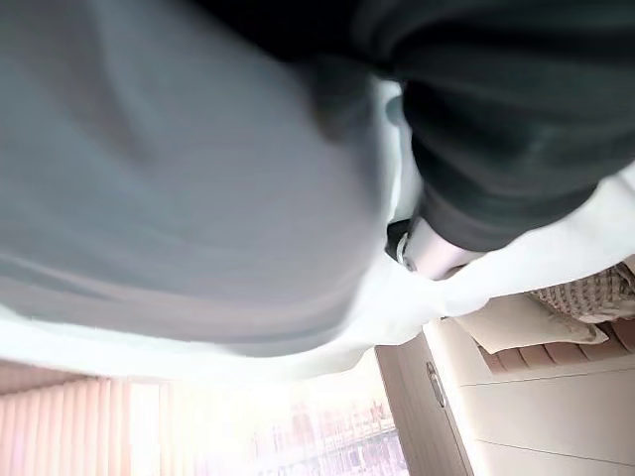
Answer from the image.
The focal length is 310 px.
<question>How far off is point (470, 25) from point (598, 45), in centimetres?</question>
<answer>The distance is about 3.7 centimetres.</answer>
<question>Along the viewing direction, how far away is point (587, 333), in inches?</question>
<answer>37.8 inches.</answer>
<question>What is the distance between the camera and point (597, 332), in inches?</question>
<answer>It's 37.8 inches away.</answer>
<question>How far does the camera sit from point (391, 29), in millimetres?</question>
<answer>Maybe 113 millimetres.</answer>
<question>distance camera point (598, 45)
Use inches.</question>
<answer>Roughly 3.5 inches.</answer>
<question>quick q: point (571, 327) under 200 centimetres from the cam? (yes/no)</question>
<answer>yes</answer>
